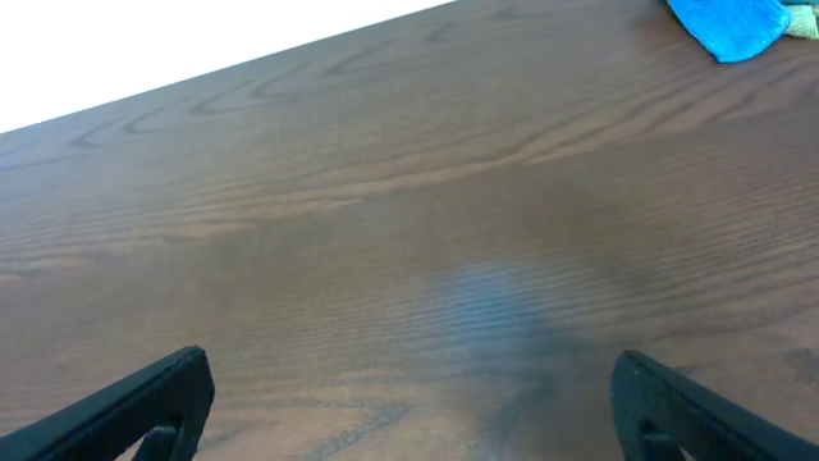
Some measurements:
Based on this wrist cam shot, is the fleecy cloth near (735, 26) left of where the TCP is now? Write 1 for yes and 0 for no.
0
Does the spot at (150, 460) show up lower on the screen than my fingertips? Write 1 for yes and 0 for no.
1
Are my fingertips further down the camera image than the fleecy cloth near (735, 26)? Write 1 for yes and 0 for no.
1
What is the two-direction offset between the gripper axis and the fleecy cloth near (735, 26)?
285 millimetres right / 83 millimetres up
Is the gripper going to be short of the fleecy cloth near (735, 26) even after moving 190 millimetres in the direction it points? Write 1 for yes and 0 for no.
1
